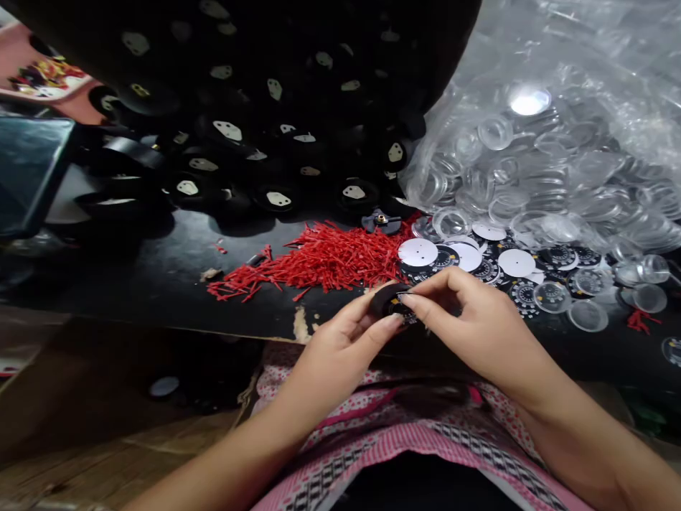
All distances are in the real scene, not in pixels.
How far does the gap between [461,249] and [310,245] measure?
0.571ft

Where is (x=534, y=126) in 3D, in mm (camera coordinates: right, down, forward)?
(234, -215, 235)

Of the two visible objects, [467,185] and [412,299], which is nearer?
[412,299]

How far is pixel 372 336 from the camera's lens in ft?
0.588

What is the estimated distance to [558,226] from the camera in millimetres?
225

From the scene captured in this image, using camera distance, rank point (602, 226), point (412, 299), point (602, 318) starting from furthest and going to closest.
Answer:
point (602, 226) → point (602, 318) → point (412, 299)

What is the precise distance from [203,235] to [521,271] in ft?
1.216

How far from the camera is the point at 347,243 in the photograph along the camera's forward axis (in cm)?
25.6

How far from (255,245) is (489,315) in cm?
26.1

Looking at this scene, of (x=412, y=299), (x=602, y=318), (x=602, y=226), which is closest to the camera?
(x=412, y=299)

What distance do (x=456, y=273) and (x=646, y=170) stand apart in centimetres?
37.4

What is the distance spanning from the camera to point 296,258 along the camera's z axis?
10.57 inches

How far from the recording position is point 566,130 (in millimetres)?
227

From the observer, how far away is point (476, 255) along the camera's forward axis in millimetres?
245

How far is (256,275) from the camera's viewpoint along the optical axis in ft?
0.912

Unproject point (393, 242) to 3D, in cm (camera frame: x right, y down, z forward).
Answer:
(6.2, -2.0, 26.3)

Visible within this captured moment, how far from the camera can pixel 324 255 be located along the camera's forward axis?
25.8 cm

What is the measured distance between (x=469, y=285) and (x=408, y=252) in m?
0.112

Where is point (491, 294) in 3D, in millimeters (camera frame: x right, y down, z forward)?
(104, 37, 142)

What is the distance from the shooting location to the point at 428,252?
0.252 meters

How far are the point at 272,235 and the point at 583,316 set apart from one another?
393 millimetres
